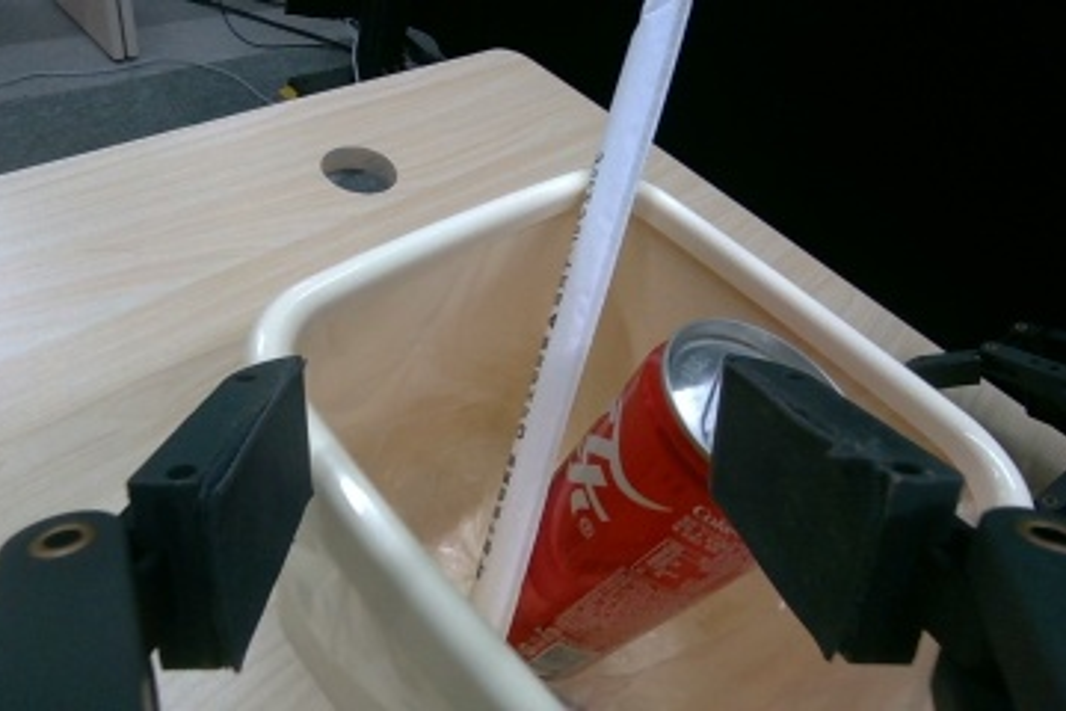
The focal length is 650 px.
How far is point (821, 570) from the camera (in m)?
0.07
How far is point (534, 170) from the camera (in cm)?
47.4
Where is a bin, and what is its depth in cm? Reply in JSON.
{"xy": [416, 321], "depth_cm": 18.6}
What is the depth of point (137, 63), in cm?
153.9
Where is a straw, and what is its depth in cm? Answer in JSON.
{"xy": [641, 90], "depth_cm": 19.4}
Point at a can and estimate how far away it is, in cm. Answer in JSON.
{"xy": [641, 546], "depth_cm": 15.9}
